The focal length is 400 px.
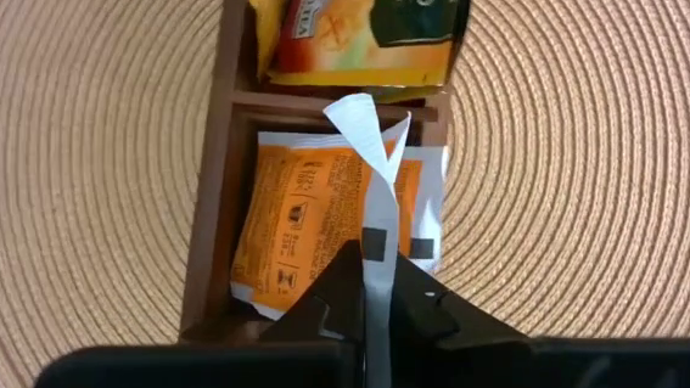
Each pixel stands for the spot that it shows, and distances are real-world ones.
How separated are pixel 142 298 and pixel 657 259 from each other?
0.226 metres

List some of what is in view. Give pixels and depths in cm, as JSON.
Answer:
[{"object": "bright orange sachet", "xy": [312, 221], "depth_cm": 12.6}]

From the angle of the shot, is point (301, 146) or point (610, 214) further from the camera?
point (610, 214)

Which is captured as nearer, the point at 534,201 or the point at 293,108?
the point at 293,108

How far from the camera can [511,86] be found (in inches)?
7.04

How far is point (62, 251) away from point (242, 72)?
121mm

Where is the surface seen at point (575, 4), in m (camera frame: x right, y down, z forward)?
(0.104, -0.086, 0.181)

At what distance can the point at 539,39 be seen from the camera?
0.179 meters

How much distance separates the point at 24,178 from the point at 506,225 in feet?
0.719

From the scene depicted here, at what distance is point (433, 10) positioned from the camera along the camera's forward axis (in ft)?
0.398

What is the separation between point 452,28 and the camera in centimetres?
12.0

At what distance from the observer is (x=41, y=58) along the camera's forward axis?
181 mm

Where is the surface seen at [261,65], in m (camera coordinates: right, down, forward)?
(-0.030, -0.046, 0.140)

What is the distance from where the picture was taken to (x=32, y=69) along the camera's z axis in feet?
0.595

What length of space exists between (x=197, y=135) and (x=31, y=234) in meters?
0.089

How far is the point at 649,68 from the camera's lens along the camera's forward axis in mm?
175

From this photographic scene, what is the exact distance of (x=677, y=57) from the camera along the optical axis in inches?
6.82
